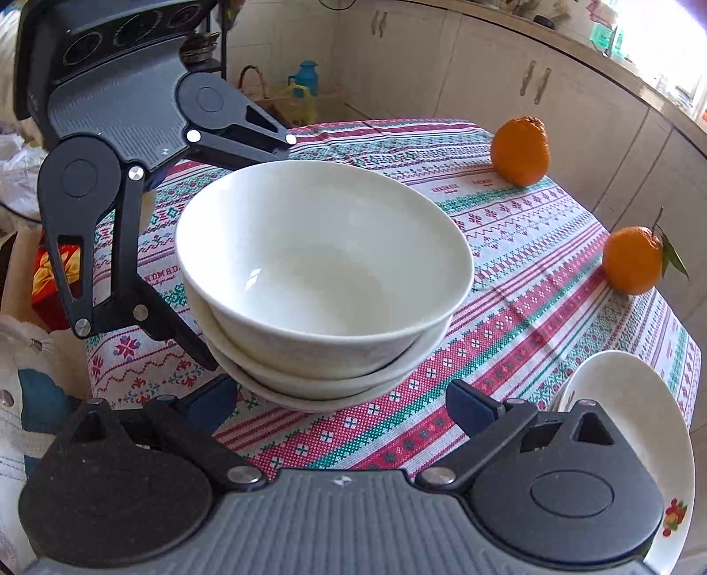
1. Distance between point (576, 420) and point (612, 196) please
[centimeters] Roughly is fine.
Close to 104 centimeters.
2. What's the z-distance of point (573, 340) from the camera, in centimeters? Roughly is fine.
The depth is 23 centimeters.
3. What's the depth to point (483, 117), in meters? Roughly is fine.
Close to 0.99 meters.
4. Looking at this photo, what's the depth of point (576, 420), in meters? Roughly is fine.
The depth is 0.07 meters.
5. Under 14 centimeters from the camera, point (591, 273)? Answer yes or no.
no
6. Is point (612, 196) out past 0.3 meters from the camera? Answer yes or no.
yes
